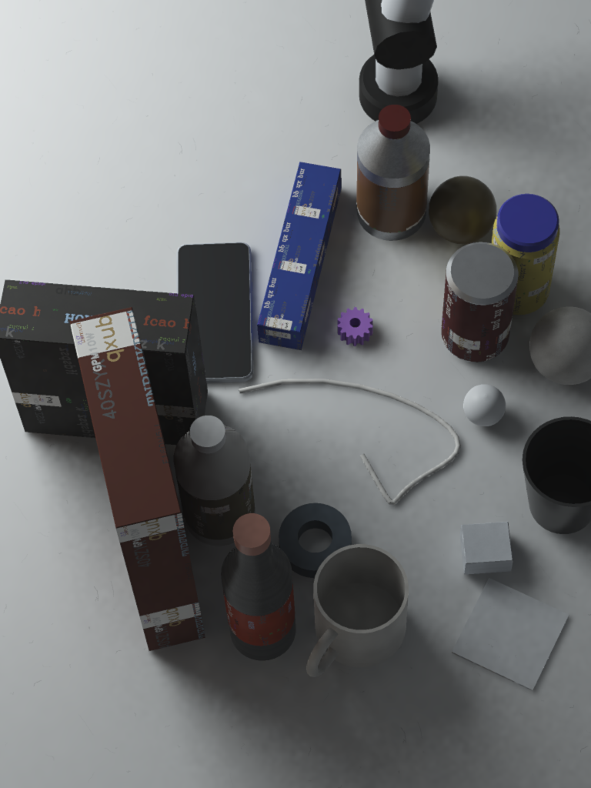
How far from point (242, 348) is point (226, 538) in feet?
0.66

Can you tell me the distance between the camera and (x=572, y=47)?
82.78 inches

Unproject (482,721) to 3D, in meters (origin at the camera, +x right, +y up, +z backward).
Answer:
(0.165, -0.289, -1.781)

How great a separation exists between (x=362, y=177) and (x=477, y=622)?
1.443 ft

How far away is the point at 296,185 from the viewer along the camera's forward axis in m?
1.99

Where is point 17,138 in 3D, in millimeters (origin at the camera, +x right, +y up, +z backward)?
(-285, 262, -2069)

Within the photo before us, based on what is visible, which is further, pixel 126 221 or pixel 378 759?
pixel 126 221

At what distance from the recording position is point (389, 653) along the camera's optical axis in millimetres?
1799

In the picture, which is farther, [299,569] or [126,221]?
[126,221]

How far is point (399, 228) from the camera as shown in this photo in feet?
6.51

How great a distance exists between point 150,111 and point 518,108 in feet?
1.24

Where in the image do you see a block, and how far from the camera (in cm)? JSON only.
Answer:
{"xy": [485, 548], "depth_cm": 182.5}

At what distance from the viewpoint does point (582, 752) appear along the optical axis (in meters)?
1.77

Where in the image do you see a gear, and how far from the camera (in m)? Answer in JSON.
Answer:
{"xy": [356, 321], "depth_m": 1.953}

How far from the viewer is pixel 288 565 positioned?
169.5cm

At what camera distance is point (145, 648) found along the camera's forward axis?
1.82 metres

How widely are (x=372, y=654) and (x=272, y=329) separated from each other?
0.34 metres

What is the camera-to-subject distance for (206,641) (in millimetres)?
1821

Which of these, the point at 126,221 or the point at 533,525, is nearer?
the point at 533,525
